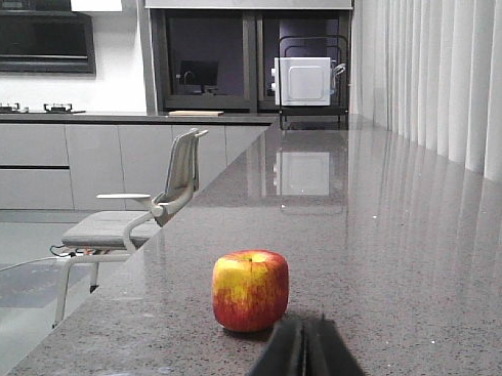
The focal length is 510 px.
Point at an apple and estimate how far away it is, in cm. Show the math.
Pixel: (250, 290)
Edges: (251, 250), (251, 332)
Size in pixels = 332 - 250 = 82 px
Actual size ~ 7.4 cm
Depth = focal length * actual size / size in pixels = 510 * 7.4 / 82 = 46.0 cm
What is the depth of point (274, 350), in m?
0.102
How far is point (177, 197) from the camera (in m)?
2.280
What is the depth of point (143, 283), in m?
0.566
